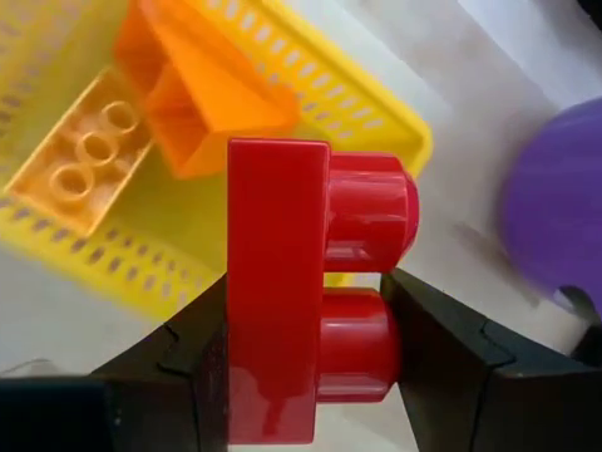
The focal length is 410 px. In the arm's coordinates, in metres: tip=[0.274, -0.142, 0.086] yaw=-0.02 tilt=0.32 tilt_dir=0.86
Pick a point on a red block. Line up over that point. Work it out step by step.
Red block: pixel (301, 295)
Where the gripper would land: (319, 293)
Gap right in the picture ~ -0.012 m
Gap up in the picture ~ 0.009 m
Picture right, in the arm's axes = (cos(yaw), sin(yaw)) = (cos(-0.02), sin(-0.02)) = (1.000, -0.020)
Picture up, in the arm's axes = (-sin(yaw), cos(yaw)) = (0.020, 1.000)
Move = gap right * picture right + gap up * picture up = -0.012 * (1.000, -0.020) + 0.009 * (0.020, 1.000) = (-0.012, 0.009) m
Goal = tip + move = (0.274, -0.142) + (-0.012, 0.009) = (0.262, -0.133) m
Length of the move = sqrt((-0.012)**2 + 0.009**2) = 0.015 m
Lined up before moving (within 0.02 m)? 0.015 < 0.02, so yes
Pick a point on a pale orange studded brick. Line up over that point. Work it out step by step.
Pale orange studded brick: pixel (80, 158)
Where the gripper would land: (319, 293)
Gap right in the picture ~ -0.073 m
Gap up in the picture ~ 0.037 m
Picture right, in the arm's axes = (cos(yaw), sin(yaw)) = (cos(-0.02), sin(-0.02)) = (1.000, -0.020)
Picture up, in the arm's axes = (-sin(yaw), cos(yaw)) = (0.020, 1.000)
Move = gap right * picture right + gap up * picture up = -0.073 * (1.000, -0.020) + 0.037 * (0.020, 1.000) = (-0.072, 0.038) m
Goal = tip + move = (0.274, -0.142) + (-0.072, 0.038) = (0.202, -0.104) m
Length of the move = sqrt((-0.072)**2 + 0.038**2) = 0.081 m
Lined up before moving (within 0.02 m)? 0.081 >= 0.02, so no
